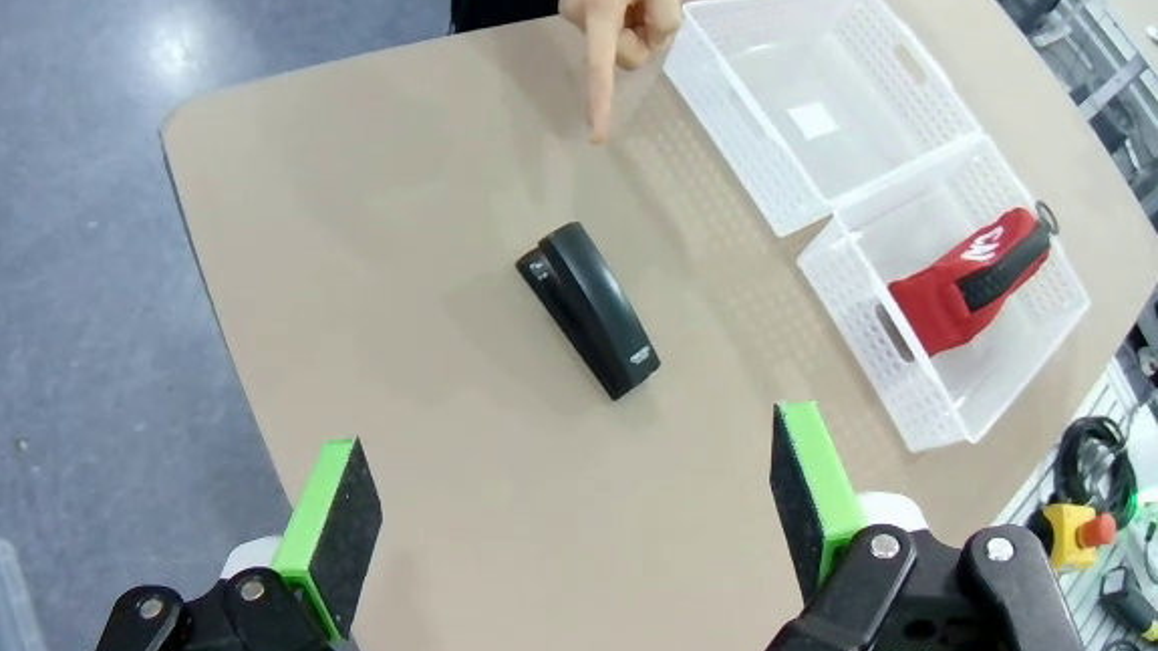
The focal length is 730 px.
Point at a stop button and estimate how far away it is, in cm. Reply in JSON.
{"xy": [1088, 531], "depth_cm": 60.2}
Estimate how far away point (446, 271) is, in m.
0.500
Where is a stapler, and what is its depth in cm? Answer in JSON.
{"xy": [589, 309], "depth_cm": 46.3}
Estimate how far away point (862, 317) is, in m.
0.530
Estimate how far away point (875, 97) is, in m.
0.730
